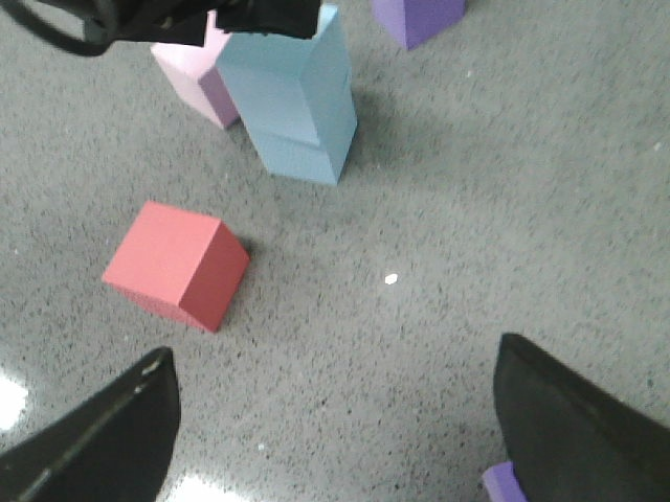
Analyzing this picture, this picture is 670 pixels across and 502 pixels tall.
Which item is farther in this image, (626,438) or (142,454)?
(142,454)

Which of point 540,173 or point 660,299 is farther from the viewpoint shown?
point 540,173

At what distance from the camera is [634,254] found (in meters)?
0.339

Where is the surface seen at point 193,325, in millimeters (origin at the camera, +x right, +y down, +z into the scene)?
(-99, 62, 367)

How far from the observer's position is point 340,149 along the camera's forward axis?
39.8cm

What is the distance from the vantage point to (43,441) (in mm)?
78

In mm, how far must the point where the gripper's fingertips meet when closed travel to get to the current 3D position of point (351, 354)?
231

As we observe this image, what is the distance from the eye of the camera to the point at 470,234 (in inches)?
14.46

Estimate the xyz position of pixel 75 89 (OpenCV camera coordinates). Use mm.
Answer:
(-253, -148, 515)

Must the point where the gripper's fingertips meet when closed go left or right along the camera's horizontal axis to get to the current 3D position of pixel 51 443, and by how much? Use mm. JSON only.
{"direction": "left", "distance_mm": 45}

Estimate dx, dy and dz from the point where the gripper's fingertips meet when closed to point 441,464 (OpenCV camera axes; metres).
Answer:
(0.061, 0.100, 0.187)

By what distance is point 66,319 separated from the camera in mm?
396

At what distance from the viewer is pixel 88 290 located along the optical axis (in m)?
0.404

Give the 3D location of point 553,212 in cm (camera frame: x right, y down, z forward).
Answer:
(15.5, -1.8, 36.3)

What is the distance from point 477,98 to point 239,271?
236 mm

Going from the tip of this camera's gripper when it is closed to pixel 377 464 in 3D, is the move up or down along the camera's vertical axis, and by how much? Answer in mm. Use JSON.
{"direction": "down", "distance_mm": 103}

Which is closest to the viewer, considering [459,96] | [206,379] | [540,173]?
[206,379]

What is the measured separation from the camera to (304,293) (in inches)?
14.55

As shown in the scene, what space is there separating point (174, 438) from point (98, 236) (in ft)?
1.163

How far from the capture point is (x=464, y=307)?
1.128ft

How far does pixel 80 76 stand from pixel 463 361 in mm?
456

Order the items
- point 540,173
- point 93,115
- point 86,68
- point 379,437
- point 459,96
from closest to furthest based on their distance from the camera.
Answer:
point 379,437 → point 540,173 → point 459,96 → point 93,115 → point 86,68

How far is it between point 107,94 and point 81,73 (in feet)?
0.162

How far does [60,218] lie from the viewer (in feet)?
1.453

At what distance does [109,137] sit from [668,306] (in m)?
0.460

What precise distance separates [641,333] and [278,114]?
0.263 metres

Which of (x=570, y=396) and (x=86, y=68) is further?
(x=86, y=68)
